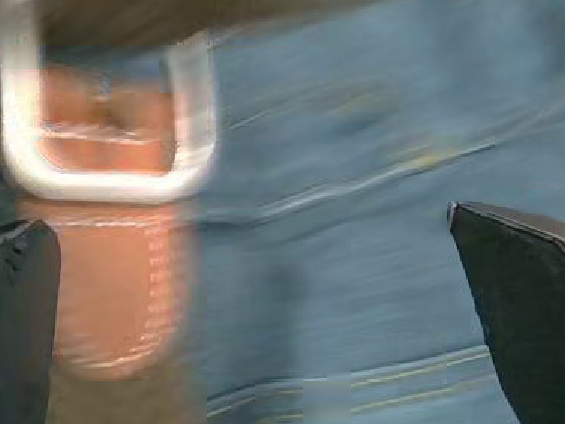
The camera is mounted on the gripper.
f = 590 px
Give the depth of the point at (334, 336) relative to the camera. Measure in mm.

169mm

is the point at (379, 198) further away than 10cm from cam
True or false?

true

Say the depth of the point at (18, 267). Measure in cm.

7.5cm

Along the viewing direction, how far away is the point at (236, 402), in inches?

5.7in

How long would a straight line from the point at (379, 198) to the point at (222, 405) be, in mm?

92mm

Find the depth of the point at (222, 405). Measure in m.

0.144m

